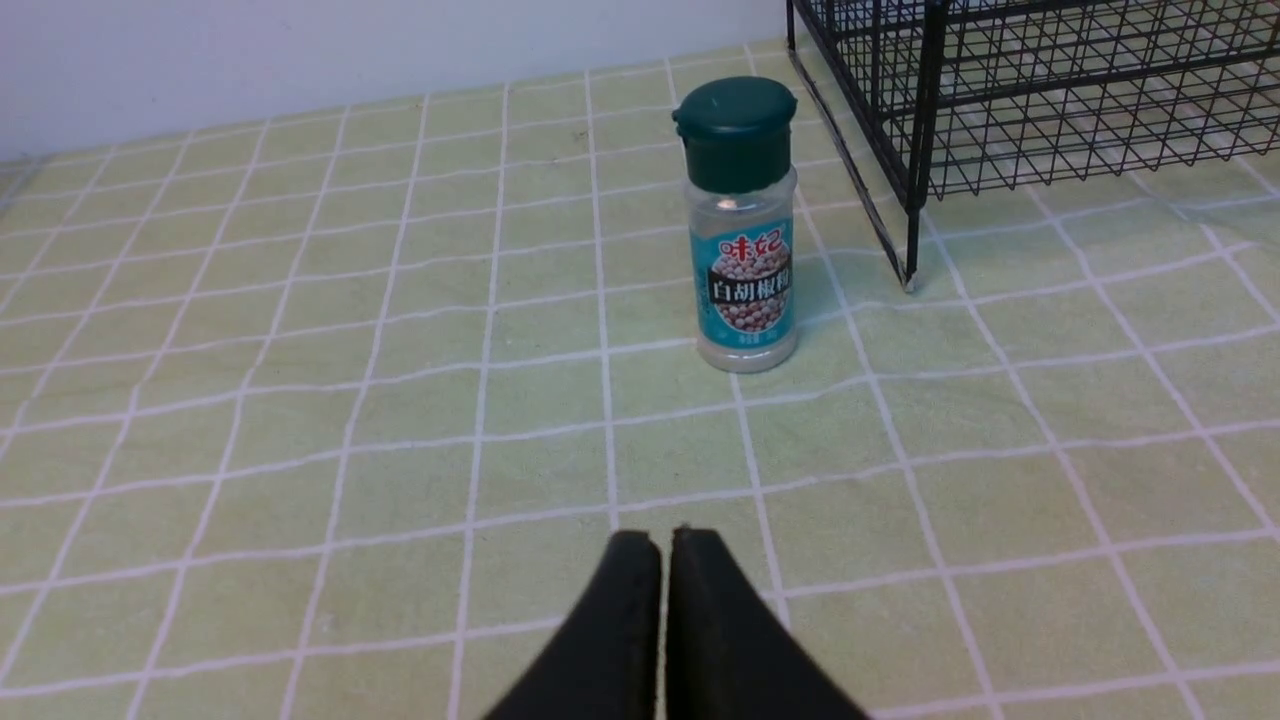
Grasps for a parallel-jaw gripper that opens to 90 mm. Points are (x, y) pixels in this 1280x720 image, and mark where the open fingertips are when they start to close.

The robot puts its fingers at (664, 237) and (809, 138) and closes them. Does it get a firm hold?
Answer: Yes

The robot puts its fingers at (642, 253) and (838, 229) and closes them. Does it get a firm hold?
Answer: No

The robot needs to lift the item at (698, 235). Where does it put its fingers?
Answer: [[647, 193], [829, 179]]

